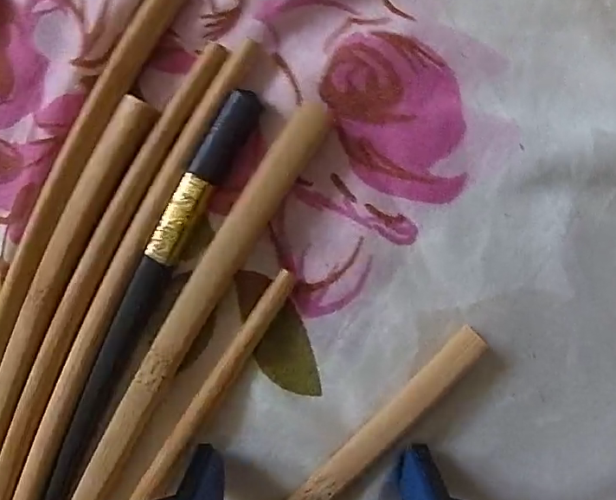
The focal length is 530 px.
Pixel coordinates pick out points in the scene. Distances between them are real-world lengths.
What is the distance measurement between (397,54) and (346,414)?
81 mm

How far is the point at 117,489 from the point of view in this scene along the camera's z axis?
12.1cm

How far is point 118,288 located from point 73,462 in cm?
4.9

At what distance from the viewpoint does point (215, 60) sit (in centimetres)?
11.4

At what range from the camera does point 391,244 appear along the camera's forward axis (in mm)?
114

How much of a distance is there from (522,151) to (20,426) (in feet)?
0.458

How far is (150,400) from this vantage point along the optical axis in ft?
0.378

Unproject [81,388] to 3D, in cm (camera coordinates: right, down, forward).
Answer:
(-5.6, 3.2, 11.9)

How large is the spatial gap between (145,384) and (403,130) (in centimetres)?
8.1

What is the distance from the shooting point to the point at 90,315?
11.7 cm

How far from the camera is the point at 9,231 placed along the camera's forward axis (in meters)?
0.120

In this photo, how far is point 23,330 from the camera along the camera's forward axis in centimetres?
11.8

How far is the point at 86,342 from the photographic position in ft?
0.384

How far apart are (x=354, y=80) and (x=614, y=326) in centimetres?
8.3

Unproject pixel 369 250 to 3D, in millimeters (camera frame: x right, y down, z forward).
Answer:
(13, 0, 114)

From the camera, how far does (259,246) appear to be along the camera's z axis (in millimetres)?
116

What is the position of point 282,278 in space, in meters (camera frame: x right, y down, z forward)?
(-0.005, 0.006, 0.115)
